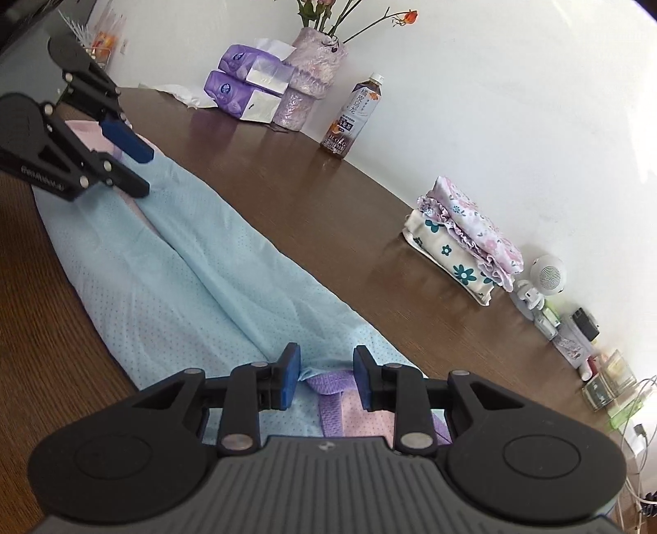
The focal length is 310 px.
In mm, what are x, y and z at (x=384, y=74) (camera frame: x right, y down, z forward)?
(128, -459, 573)

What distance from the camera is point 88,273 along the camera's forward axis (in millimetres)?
125

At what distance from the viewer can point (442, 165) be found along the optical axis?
0.593 meters

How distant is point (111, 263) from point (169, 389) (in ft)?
0.346

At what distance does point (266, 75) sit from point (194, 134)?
0.216 meters

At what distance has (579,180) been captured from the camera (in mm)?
456

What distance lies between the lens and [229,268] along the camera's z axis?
0.631 feet

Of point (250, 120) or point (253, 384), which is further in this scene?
point (250, 120)

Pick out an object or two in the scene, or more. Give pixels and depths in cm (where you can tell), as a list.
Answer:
- brown wooden table (329,214): 37.0 cm
- tea bottle (355,115): 58.2 cm
- long light-blue mesh garment (185,263)

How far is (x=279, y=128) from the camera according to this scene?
612mm

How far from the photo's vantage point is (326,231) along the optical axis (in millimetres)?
329

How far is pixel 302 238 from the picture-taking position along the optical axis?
0.291m

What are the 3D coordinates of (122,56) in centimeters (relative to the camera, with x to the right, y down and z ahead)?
(-106.3, -114.7, 100.0)

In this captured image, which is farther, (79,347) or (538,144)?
(538,144)

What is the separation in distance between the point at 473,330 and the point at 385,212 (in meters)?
0.250

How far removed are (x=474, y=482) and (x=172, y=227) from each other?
214 millimetres

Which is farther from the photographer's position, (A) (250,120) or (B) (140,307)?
(A) (250,120)

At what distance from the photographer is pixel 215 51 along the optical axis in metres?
0.750
